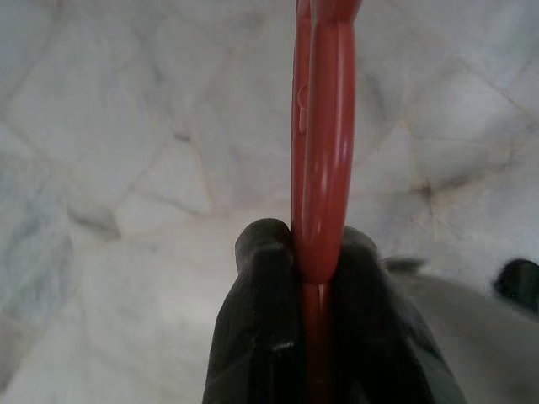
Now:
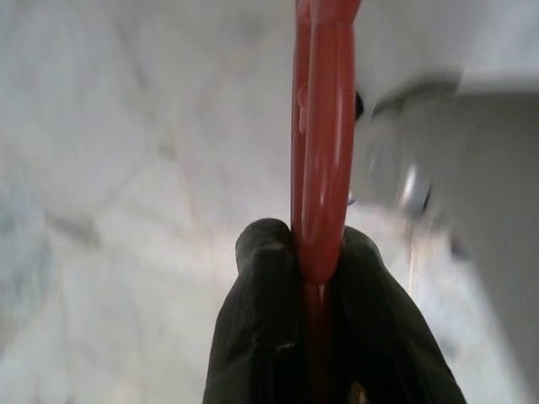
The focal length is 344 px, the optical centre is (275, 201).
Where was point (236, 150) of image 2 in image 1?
[246, 130]
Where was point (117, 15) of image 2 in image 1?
[137, 25]
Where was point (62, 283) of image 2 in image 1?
[82, 282]
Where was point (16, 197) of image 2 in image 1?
[43, 196]
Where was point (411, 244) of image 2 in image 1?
[428, 203]
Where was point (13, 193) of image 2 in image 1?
[40, 193]
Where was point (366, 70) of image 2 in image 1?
[359, 41]
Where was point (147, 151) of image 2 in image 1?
[164, 140]
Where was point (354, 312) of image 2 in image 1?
on the gripper
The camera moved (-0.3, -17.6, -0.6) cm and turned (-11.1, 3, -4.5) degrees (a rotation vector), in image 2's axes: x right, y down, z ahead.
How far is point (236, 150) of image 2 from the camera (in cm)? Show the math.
Same point in image 1: (246, 130)
Lens distortion: small
Corrected for the turn = (246, 130) rotated by (11.1, -3, 4.5) degrees = (234, 53)
Parallax in y = 53 - 150 = -97 px
Pixels from centre = 53 - 201 = -148 px
Depth = (focal length * move down - pixels from centre * move ahead) / parallax = (344 * (-17.6) - (-148) * (-0.6)) / (-97) = (-6054.4 - 88.8) / (-97) = -6143.2 / (-97) = 63.3 cm
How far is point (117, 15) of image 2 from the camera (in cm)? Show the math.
Same point in image 1: (137, 25)
Lens distortion: small
Corrected for the turn = (137, 25) rotated by (11.1, -3, 4.5) degrees = (114, -89)
Parallax in y = -89 - 15 = -104 px
Pixels from centre = -89 - 201 = -290 px
Depth = (focal length * move down - pixels from centre * move ahead) / parallax = (344 * (-17.6) - (-290) * (-0.6)) / (-104) = (-6054.4 - 174) / (-104) = -6228.4 / (-104) = 59.9 cm
